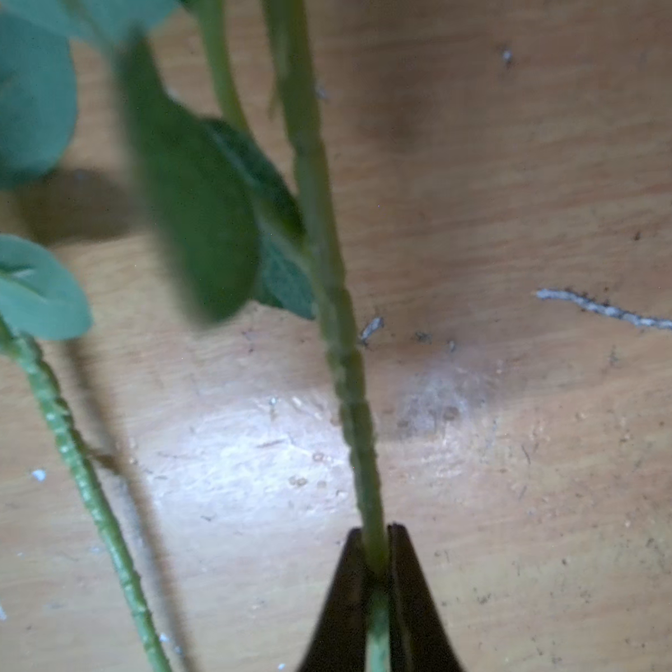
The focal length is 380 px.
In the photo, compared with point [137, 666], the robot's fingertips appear higher.
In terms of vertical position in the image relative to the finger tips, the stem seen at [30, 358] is further up.
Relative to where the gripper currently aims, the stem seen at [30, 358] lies 0.084 meters to the left and 0.041 meters up.
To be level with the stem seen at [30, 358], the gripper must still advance 0.017 meters.
